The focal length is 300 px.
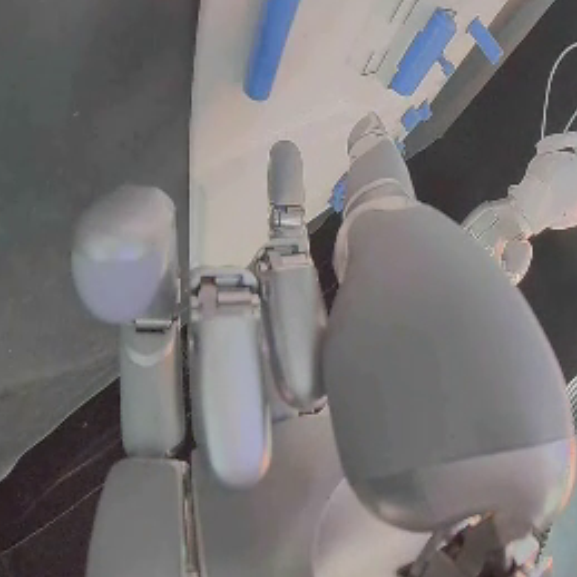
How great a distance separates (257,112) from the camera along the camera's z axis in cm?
16.2

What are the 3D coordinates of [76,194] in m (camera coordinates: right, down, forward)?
(-0.100, -0.031, 0.122)

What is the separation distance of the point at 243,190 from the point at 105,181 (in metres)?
0.12

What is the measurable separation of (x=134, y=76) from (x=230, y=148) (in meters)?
0.08

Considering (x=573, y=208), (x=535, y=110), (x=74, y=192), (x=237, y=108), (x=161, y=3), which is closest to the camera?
(x=161, y=3)

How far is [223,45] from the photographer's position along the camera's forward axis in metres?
0.11

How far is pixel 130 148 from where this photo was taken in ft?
0.41

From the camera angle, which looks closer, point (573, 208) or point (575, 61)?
point (573, 208)

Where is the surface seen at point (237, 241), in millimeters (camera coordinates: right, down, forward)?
(-53, -37, 307)

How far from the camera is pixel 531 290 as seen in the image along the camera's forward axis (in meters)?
0.84

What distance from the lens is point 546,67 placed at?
0.47 m

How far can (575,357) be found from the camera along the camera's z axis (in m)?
0.81

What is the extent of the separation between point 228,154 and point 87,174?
85mm

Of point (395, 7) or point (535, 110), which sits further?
point (535, 110)

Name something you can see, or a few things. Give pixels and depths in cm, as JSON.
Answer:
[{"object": "blue rod", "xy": [277, 34], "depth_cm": 10.1}]

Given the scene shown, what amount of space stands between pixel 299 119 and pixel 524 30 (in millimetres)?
657

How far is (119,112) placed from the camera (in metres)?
0.11

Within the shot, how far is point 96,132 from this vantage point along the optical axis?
0.11 metres
